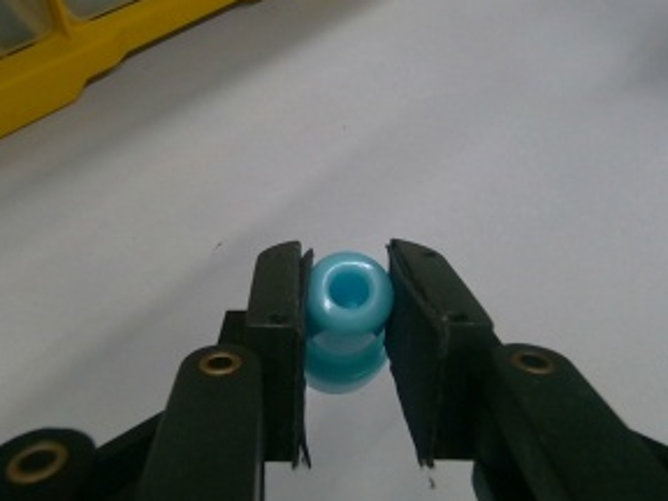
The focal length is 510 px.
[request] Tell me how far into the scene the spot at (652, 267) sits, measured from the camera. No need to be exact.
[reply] Approximately 0.22 metres.
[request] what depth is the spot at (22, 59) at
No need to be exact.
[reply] Approximately 0.20 metres.
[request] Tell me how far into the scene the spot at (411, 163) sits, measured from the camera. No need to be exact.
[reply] Approximately 0.23 metres.
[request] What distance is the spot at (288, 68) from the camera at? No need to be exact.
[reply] Approximately 0.26 metres.
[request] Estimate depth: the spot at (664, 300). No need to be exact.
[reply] Approximately 0.21 metres.
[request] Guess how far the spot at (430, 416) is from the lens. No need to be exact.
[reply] Approximately 0.08 metres.
